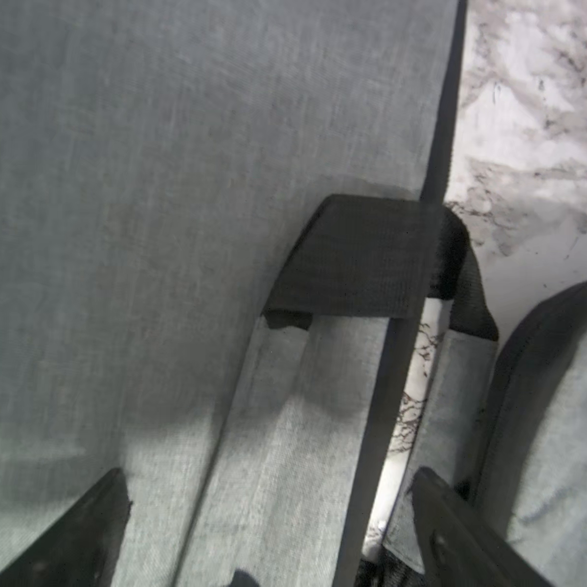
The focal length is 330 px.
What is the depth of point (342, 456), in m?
0.11
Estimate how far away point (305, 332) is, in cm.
10.3
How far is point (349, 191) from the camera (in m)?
0.10
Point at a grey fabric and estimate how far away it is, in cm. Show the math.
Location: (465, 353)
Edges: (413, 444), (460, 457)
Size in pixels = sqrt((460 - 413)**2 + (457 - 444)**2) = 49 px
Actual size ~ 2.1 cm
Depth = focal length * actual size / size in pixels = 330 * 2.1 / 49 = 14.1 cm
